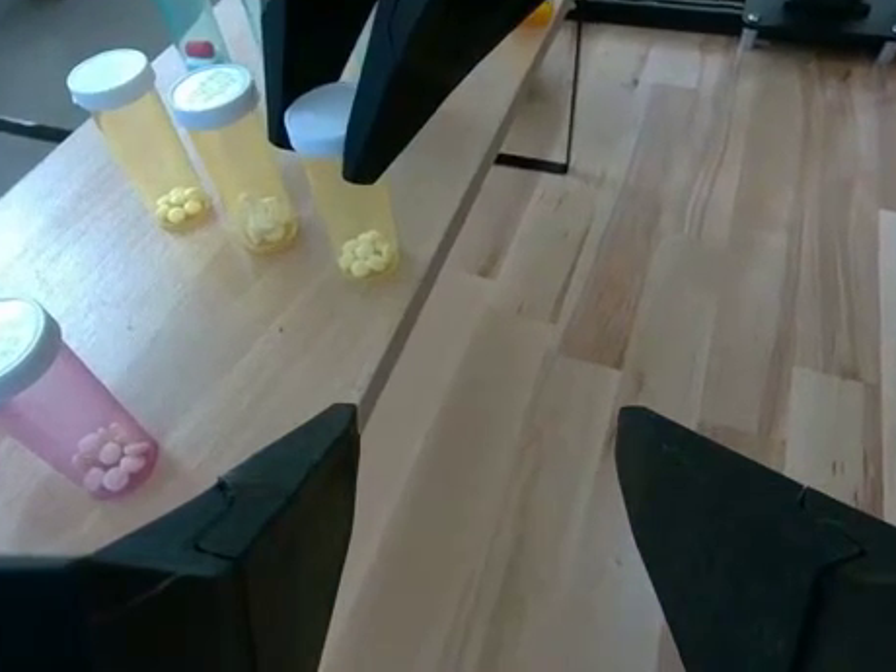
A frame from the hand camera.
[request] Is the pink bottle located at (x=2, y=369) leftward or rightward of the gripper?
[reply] left
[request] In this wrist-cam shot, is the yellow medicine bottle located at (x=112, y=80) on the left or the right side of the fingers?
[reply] left
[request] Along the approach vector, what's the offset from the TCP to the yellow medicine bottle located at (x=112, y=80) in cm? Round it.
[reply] 12 centimeters
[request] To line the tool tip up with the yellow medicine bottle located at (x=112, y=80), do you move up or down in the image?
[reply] up
